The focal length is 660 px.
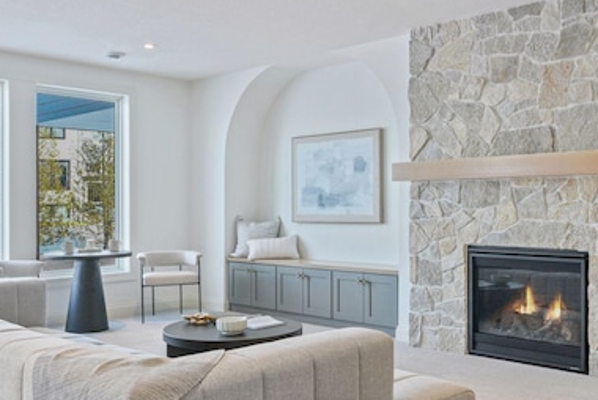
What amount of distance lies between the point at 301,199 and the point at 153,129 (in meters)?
1.82

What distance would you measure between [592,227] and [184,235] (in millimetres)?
4717

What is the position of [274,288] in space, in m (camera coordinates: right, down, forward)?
(-0.25, 0.91, 6.82)

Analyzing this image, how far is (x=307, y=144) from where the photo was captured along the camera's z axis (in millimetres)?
7181

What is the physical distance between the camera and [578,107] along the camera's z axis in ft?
14.8

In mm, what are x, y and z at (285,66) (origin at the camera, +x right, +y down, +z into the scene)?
(-135, -1377, 6885)

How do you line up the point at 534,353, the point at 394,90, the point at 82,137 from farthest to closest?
the point at 82,137 > the point at 394,90 > the point at 534,353

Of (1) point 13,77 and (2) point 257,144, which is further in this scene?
(2) point 257,144

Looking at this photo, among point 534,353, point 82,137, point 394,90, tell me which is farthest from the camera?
point 82,137

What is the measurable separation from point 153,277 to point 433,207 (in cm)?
287

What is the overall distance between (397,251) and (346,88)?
176 centimetres

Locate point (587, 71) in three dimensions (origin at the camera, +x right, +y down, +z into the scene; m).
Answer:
(1.98, -0.88, 4.46)

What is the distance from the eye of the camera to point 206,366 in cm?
194

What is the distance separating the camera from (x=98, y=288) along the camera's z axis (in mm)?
6260

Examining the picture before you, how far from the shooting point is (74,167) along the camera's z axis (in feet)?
22.8

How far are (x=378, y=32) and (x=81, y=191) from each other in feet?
11.5

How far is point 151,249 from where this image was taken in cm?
746

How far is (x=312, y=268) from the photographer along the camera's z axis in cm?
645

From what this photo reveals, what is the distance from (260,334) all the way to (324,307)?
2.70 meters

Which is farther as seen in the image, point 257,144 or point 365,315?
point 257,144

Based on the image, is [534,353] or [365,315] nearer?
[534,353]

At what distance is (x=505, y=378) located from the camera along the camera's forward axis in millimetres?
4398

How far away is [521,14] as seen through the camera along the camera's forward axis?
478cm
